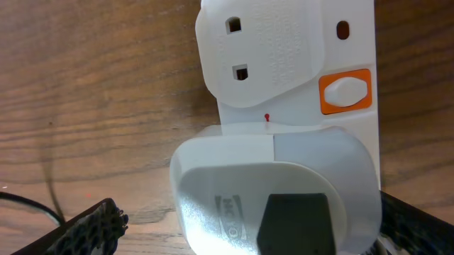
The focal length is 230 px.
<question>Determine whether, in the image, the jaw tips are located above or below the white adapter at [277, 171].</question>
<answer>The jaw tips appear below the white adapter at [277, 171] in the image.</answer>
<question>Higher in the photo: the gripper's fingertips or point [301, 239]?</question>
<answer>In the photo, the gripper's fingertips appear higher than point [301, 239].</answer>
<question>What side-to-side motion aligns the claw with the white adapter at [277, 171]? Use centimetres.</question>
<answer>Close to 1.6 centimetres to the right.</answer>
